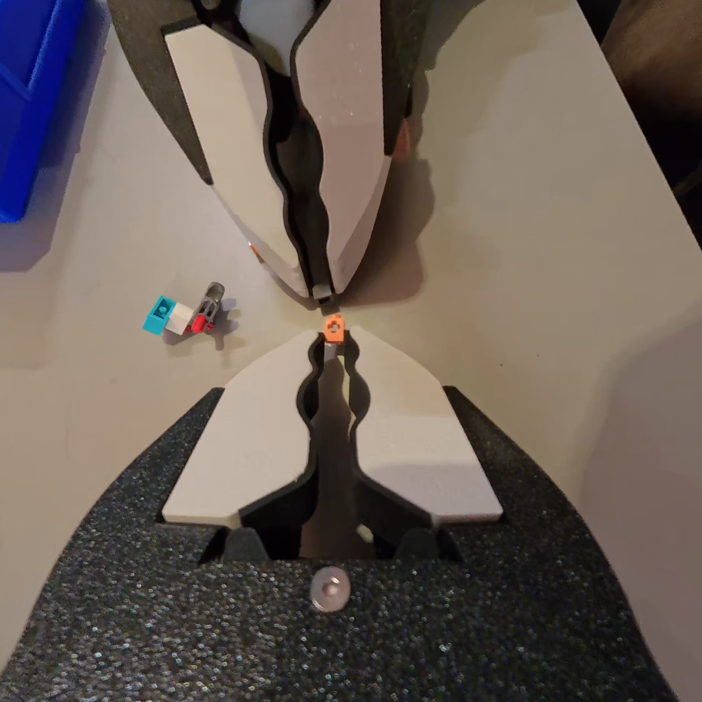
Q: Relative to the camera, is the spot at (324, 80) farther off than the spot at (168, 676)?
A: yep
Q: Range to the spot at (146, 271) in inches? Number only.
A: 6.8
Q: Taking depth into account, what's the distance between the spot at (162, 218) and the spot at (324, 80) in inches? Number only.
A: 4.7
Q: What is the direct line distance between the spot at (168, 676) and the spot at (690, 39) in inches? Number only.
A: 10.6
Q: Measure how much further back the spot at (690, 39) is relative to the spot at (150, 522). I need it in inches. Number only.
A: 3.9
Q: Camera distance of the spot at (102, 230) in inches? Number only.
A: 7.1
Q: How far are the spot at (150, 522) and the spot at (102, 230) from each other in inches? Number only.
A: 7.3
Q: Determine whether the spot at (162, 218) is positioned at a distance of less than 15 inches from the camera.
A: yep
